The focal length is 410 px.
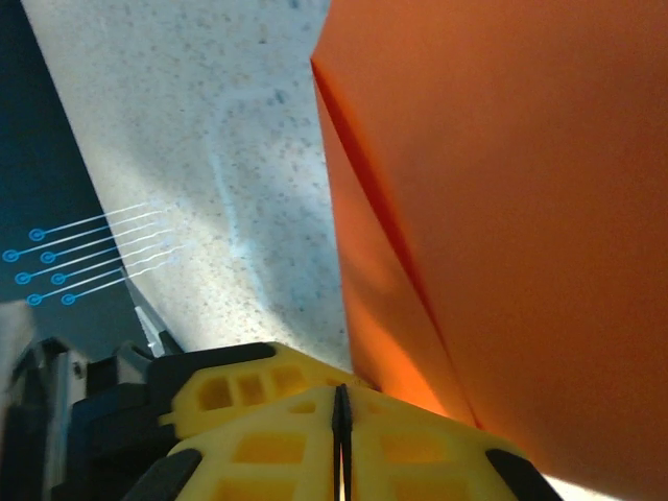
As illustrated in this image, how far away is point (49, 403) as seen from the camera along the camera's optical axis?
0.393ft

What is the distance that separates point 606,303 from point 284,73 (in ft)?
0.322

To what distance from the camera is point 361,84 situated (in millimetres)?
92

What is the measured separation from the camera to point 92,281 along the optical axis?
638 mm

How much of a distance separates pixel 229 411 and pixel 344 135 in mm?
83

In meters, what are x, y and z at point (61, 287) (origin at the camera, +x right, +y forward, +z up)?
(-0.417, 0.615, -0.050)

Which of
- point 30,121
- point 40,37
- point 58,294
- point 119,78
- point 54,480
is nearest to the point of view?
point 54,480

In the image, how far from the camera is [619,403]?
6.8 cm

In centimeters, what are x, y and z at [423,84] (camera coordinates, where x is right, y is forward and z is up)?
(1.7, 7.9, 3.3)

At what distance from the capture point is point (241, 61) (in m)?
0.133

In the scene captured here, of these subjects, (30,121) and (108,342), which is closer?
(30,121)

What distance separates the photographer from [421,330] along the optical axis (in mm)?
105

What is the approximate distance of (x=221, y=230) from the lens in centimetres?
20.8

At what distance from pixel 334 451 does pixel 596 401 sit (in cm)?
4.7

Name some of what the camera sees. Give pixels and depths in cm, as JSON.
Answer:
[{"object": "paper plane", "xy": [501, 209], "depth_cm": 7.4}]

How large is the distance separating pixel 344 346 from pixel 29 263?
2.041ft

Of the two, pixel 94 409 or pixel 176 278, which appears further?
pixel 176 278

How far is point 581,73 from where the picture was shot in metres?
0.056
